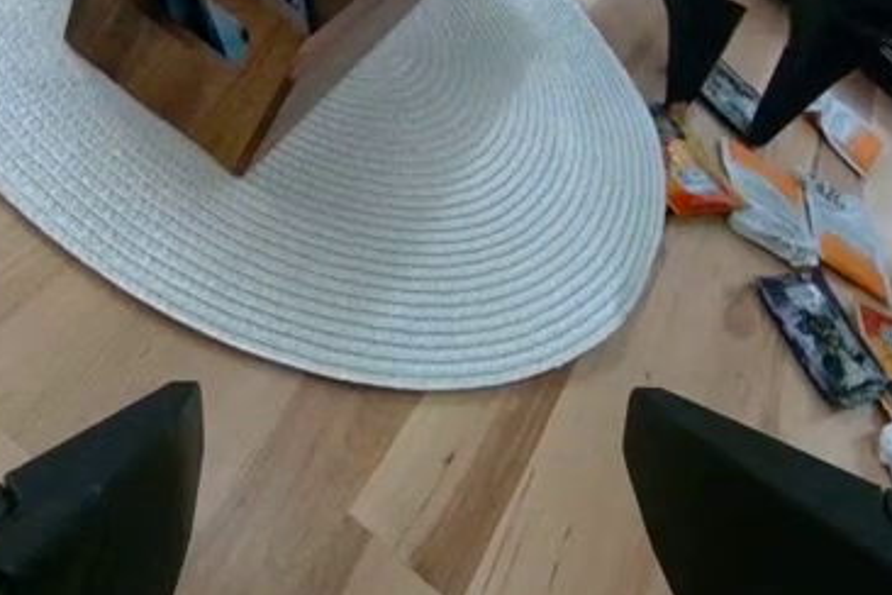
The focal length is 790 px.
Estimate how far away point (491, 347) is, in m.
0.30
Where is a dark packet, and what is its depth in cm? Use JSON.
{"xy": [810, 318], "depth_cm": 40.7}
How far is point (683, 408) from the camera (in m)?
0.10
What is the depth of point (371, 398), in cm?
26.3
